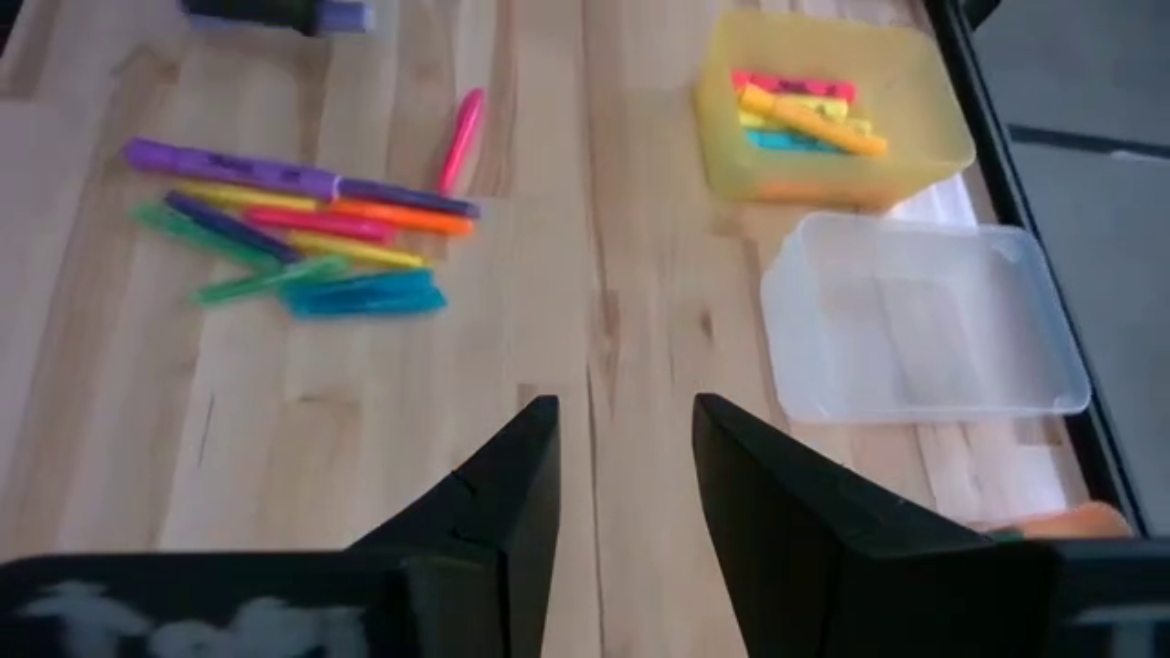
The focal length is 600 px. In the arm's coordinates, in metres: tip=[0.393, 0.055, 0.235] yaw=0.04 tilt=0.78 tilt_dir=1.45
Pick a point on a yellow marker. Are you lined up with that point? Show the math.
Yellow marker: at (359, 249)
Going straight down, the gripper lands at: (532, 532)
Error right in the image ≈ -0.112 m
Error up in the image ≈ 0.160 m
Image right, in the arm's axes = (cos(yaw), sin(yaw)) = (cos(0.04), sin(0.04)) = (0.999, 0.040)
Image up, in the arm's axes = (-sin(yaw), cos(yaw)) = (-0.040, 0.999)
Move = error right * image right + error up * image up = -0.112 * (0.999, 0.040) + 0.160 * (-0.040, 0.999) = (-0.118, 0.155) m
Goal = tip + move = (0.393, 0.055) + (-0.118, 0.155) = (0.275, 0.210) m
Distance to move = sqrt((-0.118)^2 + 0.155^2) = 0.195 m
Lined up (within 0.02 m)? 0.195 >= 0.02, so no
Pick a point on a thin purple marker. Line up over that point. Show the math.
Thin purple marker: at (355, 189)
Going straight down, the gripper lands at: (532, 532)
Error right in the image ≈ -0.119 m
Error up in the image ≈ 0.202 m
Image right, in the arm's axes = (cos(yaw), sin(yaw)) = (cos(0.04), sin(0.04)) = (0.999, 0.040)
Image up, in the arm's axes = (-sin(yaw), cos(yaw)) = (-0.040, 0.999)
Move = error right * image right + error up * image up = -0.119 * (0.999, 0.040) + 0.202 * (-0.040, 0.999) = (-0.127, 0.197) m
Goal = tip + move = (0.393, 0.055) + (-0.127, 0.197) = (0.266, 0.252) m
Distance to move = sqrt((-0.127)^2 + 0.197^2) = 0.234 m
Lined up before the move (within 0.02 m)? 0.234 >= 0.02, so no
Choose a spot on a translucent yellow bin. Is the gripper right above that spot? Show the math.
Translucent yellow bin: at (770, 42)
Going straight down, the gripper lands at: (532, 532)
Error right in the image ≈ 0.170 m
Error up in the image ≈ 0.357 m
Image right, in the arm's axes = (cos(yaw), sin(yaw)) = (cos(0.04), sin(0.04)) = (0.999, 0.040)
Image up, in the arm's axes = (-sin(yaw), cos(yaw)) = (-0.040, 0.999)
Move = error right * image right + error up * image up = 0.170 * (0.999, 0.040) + 0.357 * (-0.040, 0.999) = (0.156, 0.363) m
Goal = tip + move = (0.393, 0.055) + (0.156, 0.363) = (0.549, 0.418) m
Distance to move = sqrt(0.156^2 + 0.363^2) = 0.395 m
Lined up (within 0.02 m)? 0.395 >= 0.02, so no
